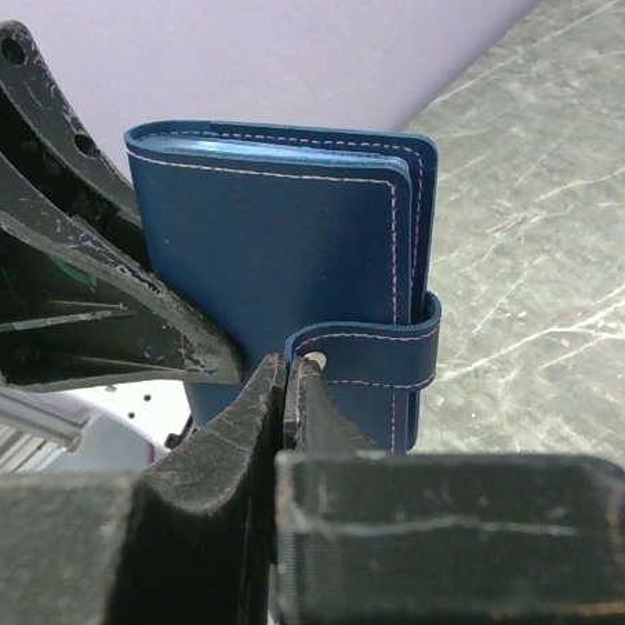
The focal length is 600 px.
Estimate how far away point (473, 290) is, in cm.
58.1
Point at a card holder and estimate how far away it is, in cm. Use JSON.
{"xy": [287, 210], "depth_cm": 14.1}
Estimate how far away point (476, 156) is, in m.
0.663
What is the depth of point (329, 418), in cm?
10.0
